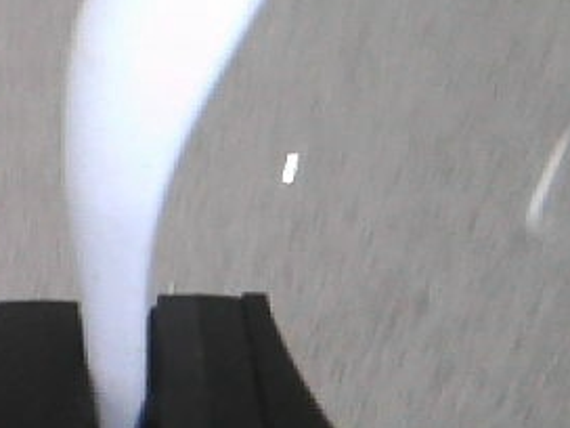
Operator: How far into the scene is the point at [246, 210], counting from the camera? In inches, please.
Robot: About 18.8 in
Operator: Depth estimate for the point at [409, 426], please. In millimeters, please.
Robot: About 430 mm
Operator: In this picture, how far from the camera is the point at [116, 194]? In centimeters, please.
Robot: About 10.3 cm
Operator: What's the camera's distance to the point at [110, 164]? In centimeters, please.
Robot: About 10.4 cm
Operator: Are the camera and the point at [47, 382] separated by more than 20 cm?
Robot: Nope
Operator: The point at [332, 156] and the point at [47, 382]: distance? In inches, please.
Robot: About 15.9 in
